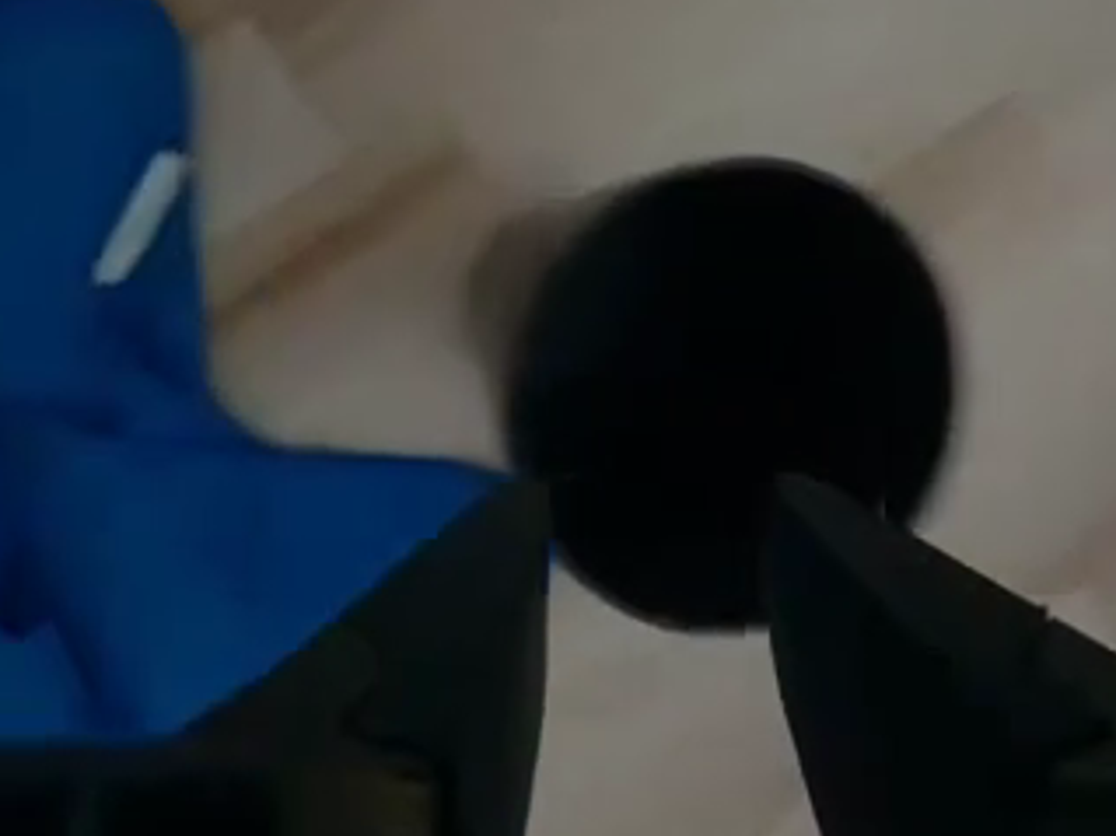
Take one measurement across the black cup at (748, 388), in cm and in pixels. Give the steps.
Physical size ≈ 7.7 cm
Edges: (513, 459), (949, 328)
Size in the image = sqrt((949 - 513)^2 + (459 - 328)^2) = 455 px
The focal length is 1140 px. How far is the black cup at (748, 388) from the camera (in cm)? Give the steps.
Depth = focal length * physical size / size in the image = 1140 * 7.7 / 455 = 19.3 cm
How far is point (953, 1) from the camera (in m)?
0.317
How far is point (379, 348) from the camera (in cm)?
29.8
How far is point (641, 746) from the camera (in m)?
0.331
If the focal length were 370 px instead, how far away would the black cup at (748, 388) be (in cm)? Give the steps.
Depth = focal length * physical size / size in the image = 370 * 7.7 / 455 = 6.3 cm
